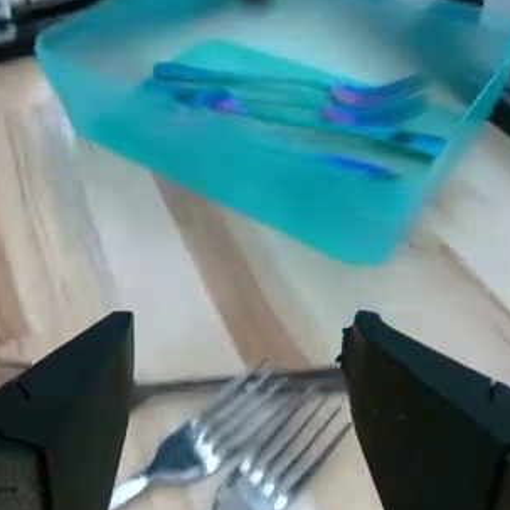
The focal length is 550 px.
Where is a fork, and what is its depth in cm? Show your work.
Position in the image: (204, 443)
Edges: (180, 425), (217, 468)
Apparent size = sqrt((217 - 180)^2 + (468 - 425)^2) = 57 px
Actual size: about 2.4 cm
Depth = focal length * actual size / apparent size = 550 * 2.4 / 57 = 23.2 cm
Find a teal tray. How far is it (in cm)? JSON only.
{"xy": [335, 32], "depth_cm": 41.7}
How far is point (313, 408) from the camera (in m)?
0.240
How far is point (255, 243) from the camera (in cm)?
31.0
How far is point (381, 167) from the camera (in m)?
0.339
